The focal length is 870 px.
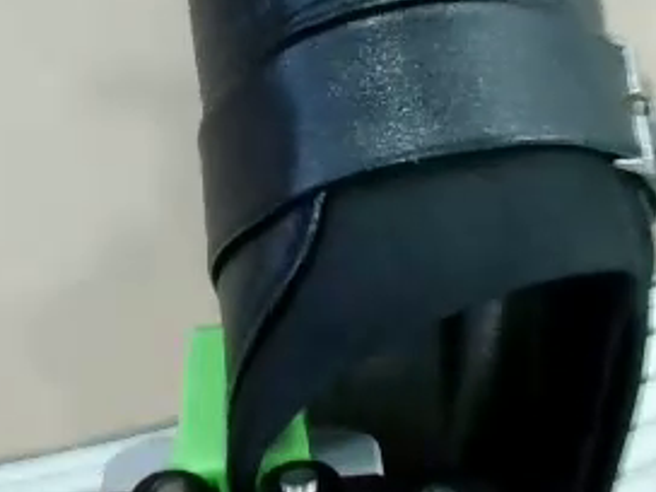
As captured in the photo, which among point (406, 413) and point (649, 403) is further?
point (649, 403)

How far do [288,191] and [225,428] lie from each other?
3.3 centimetres

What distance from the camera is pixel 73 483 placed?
1.537ft

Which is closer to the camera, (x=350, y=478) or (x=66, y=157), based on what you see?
(x=350, y=478)

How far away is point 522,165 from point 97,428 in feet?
0.87

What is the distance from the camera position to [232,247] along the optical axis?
0.11 m

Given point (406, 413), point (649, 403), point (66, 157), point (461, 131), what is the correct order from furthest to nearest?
point (649, 403) > point (66, 157) > point (406, 413) > point (461, 131)

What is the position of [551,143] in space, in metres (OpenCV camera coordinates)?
(0.027, -0.012, 0.104)

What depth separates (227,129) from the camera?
11.3 centimetres

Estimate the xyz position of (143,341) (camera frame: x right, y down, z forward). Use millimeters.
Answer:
(-69, 37, 327)

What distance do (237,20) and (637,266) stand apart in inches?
2.39

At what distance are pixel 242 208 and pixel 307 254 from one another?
0.52 inches

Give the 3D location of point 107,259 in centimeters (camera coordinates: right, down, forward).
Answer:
(-8.2, 0.6, 31.9)

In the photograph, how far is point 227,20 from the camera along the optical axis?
11.2 cm

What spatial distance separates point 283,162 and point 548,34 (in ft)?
0.12

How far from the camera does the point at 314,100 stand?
0.10 m

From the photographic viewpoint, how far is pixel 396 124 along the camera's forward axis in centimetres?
10.1

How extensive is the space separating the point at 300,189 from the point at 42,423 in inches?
10.09

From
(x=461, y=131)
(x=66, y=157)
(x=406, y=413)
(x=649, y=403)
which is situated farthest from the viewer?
(x=649, y=403)

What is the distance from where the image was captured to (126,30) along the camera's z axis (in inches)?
12.14

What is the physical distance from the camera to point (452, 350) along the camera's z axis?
137 millimetres

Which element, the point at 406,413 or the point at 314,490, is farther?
the point at 406,413

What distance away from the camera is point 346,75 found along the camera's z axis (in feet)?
0.34
